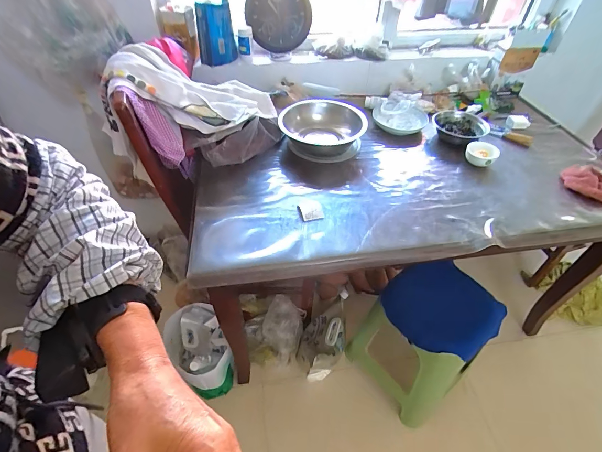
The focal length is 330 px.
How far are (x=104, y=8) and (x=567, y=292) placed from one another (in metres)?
1.865

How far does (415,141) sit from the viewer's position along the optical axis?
1.118 m

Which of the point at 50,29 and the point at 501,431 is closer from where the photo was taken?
the point at 50,29

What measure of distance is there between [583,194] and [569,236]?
191 millimetres

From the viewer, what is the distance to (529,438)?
1465mm

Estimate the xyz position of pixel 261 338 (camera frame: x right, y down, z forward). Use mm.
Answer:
(-162, 463, 1354)

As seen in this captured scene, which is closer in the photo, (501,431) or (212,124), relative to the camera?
(212,124)

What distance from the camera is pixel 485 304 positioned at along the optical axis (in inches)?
39.31

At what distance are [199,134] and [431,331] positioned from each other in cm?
90.6

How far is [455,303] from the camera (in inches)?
40.03

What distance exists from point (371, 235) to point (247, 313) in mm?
854

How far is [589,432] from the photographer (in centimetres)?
139.1

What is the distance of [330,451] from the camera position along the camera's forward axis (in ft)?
4.607

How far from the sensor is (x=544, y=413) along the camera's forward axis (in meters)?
1.510

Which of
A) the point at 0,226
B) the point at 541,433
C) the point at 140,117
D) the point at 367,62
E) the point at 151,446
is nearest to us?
the point at 151,446

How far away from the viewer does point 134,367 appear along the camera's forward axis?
0.788 ft

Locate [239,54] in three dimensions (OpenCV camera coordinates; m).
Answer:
(-0.239, -0.670, 1.280)

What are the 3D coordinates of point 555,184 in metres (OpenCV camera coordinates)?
(0.779, -0.126, 1.005)

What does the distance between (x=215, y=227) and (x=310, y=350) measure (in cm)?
62.8

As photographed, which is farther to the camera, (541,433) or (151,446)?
(541,433)

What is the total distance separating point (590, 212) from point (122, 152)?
1.349 meters

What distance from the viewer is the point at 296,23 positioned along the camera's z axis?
4.036 feet

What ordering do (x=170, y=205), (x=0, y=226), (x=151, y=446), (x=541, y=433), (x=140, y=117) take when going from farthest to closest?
1. (x=541, y=433)
2. (x=170, y=205)
3. (x=140, y=117)
4. (x=0, y=226)
5. (x=151, y=446)
